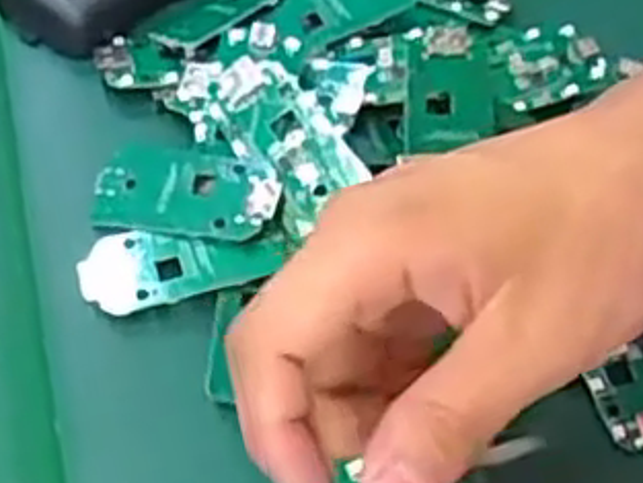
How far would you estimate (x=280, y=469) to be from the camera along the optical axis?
0.28 m

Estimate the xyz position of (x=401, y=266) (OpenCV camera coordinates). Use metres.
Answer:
(0.018, 0.006, 0.285)

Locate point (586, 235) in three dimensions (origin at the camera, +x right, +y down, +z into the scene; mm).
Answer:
(61, -1, 287)

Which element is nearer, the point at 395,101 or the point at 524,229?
the point at 524,229

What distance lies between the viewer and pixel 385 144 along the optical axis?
0.42 meters

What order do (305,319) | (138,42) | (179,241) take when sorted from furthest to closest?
(138,42), (179,241), (305,319)

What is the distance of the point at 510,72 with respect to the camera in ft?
1.49

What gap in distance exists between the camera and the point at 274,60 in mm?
416

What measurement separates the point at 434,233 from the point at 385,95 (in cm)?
15.0

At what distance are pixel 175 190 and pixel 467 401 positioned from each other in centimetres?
15.2

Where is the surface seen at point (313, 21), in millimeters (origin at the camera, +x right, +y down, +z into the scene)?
(-3, -80, 449)

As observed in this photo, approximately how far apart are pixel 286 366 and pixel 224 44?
17.5 centimetres

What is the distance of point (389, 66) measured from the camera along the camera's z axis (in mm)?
432

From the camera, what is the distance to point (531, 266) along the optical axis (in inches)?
11.21

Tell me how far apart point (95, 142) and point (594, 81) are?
0.600 feet

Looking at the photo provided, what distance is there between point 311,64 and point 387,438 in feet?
0.56

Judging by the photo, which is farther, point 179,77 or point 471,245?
point 179,77

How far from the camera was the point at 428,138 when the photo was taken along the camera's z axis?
420 millimetres

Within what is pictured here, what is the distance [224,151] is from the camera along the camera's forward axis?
0.41 m

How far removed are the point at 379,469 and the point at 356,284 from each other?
0.144 feet

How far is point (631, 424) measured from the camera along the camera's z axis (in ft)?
1.26

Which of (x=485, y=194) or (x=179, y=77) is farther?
(x=179, y=77)

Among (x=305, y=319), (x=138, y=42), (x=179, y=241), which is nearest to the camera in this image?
(x=305, y=319)
